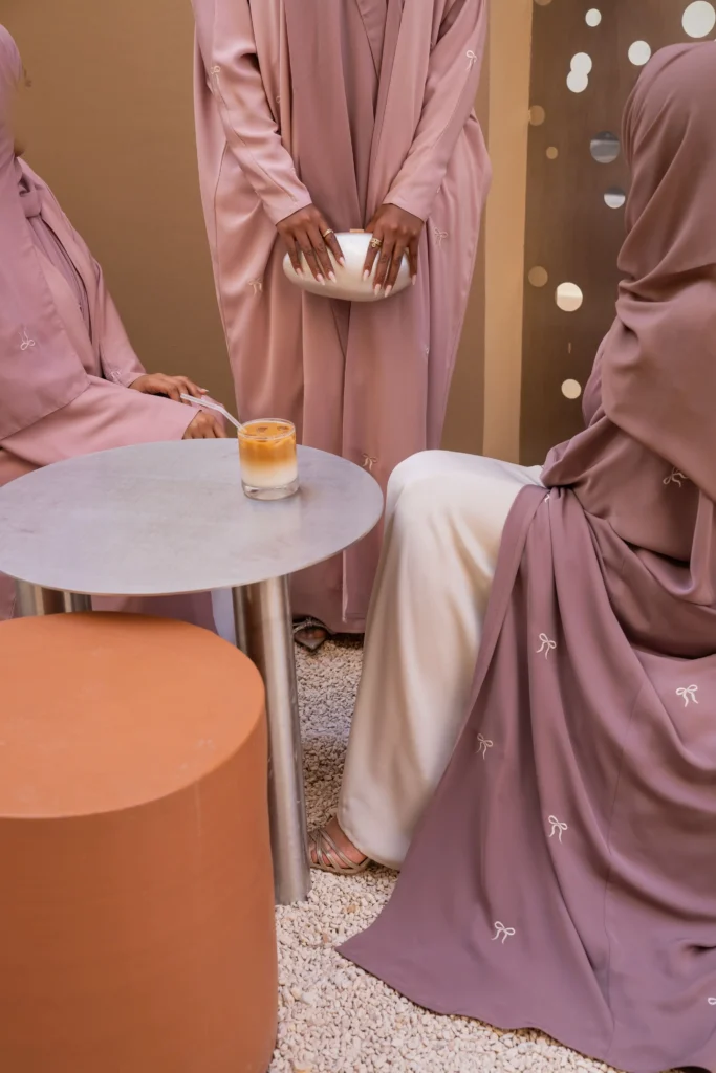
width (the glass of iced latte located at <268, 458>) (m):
0.07
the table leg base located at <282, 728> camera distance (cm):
207
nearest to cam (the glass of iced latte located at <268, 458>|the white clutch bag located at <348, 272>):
glass of iced latte
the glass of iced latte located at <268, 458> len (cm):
10
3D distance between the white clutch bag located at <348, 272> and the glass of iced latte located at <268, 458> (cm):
47
